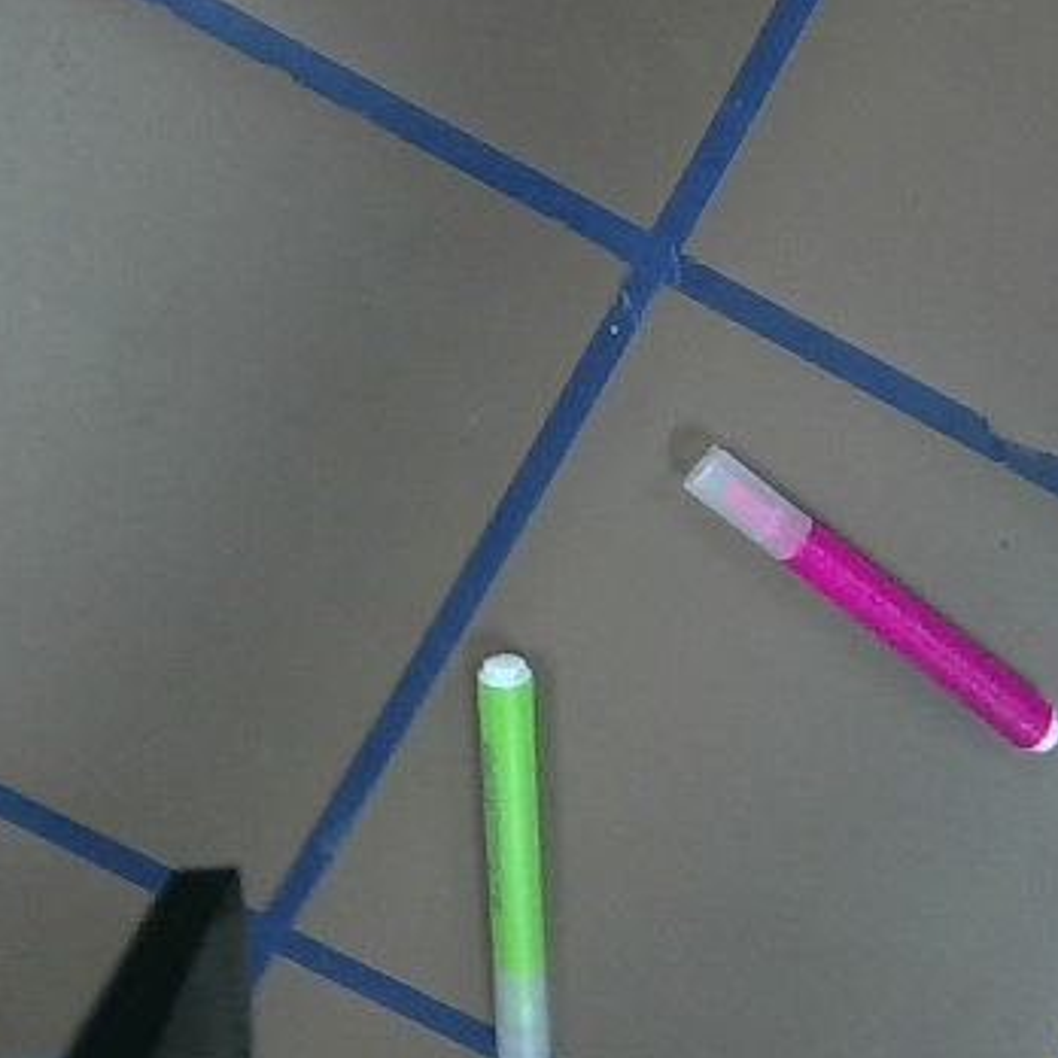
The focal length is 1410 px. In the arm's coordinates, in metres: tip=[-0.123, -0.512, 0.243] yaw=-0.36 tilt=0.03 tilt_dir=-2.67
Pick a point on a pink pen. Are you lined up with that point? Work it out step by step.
Pink pen: pixel (722, 481)
Going straight down, the gripper lands at: (620, 471)
Offset right in the picture ≈ 0.028 m
Offset up in the picture ≈ -0.001 m
Picture right, in the arm's axes = (cos(yaw), sin(yaw)) = (cos(-0.36), sin(-0.36)) = (0.936, -0.352)
Picture up, in the arm's axes = (-sin(yaw), cos(yaw)) = (0.352, 0.936)
Move = offset right × picture right + offset up × picture up = 0.028 × (0.936, -0.352) + (-0.001) × (0.352, 0.936) = (0.026, -0.011) m
Goal = tip + move = (-0.123, -0.512) + (0.026, -0.011) = (-0.097, -0.523) m
Distance to move = √(0.026² + (-0.011)²) = 0.028 m
Lined up (within 0.02 m)? 0.028 ≥ 0.02, so no
